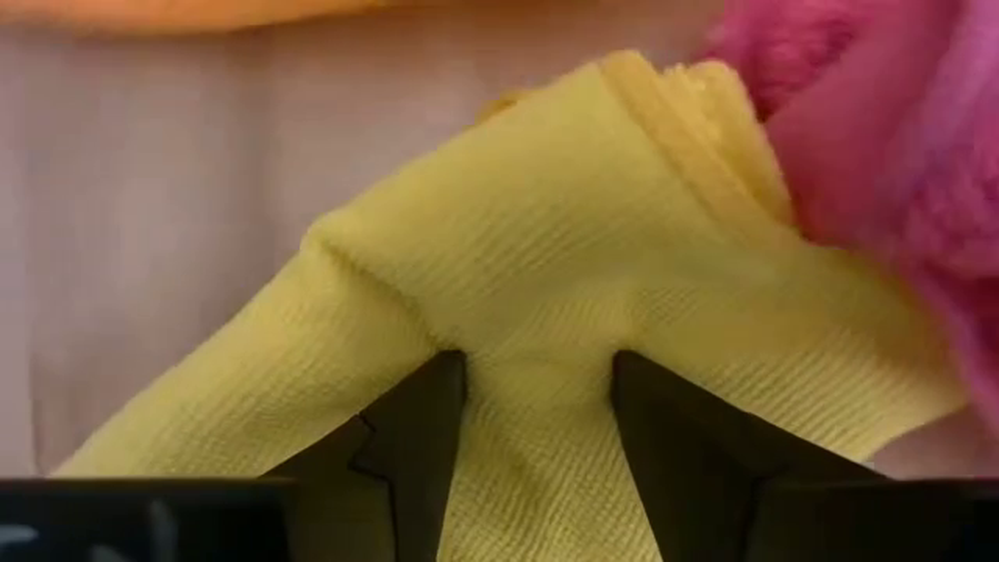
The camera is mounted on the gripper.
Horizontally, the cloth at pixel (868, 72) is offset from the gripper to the right.
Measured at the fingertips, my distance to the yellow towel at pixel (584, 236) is 3 centimeters.
